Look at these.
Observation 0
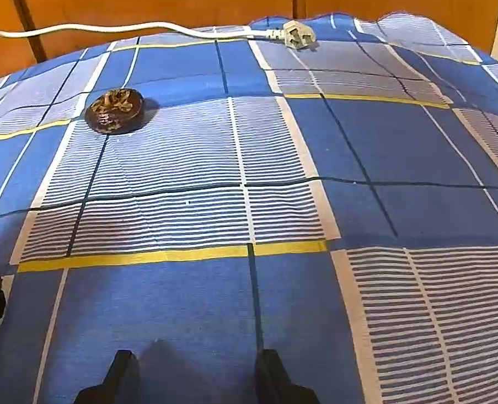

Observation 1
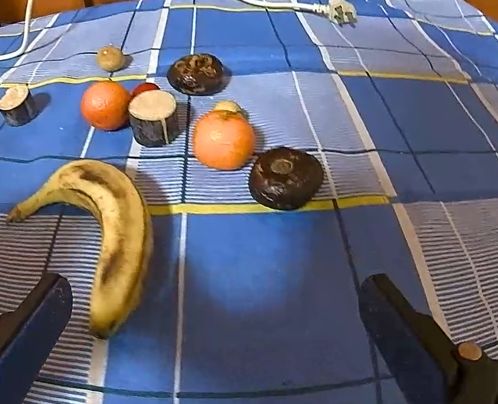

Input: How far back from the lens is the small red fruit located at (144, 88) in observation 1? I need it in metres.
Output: 0.250m
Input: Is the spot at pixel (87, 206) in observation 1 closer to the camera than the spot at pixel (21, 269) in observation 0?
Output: no
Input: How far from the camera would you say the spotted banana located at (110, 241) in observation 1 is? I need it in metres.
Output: 0.161m
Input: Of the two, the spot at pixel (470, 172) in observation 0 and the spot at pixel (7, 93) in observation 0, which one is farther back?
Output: the spot at pixel (7, 93) in observation 0
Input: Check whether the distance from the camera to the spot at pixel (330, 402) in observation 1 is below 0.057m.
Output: no
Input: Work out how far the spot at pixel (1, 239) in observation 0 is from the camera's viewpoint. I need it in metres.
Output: 0.165m
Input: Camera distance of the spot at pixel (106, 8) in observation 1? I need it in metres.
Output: 0.399m
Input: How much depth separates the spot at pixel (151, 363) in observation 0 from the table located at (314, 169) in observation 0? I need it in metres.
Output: 0.086m
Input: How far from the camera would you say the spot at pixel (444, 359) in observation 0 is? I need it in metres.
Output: 0.115m
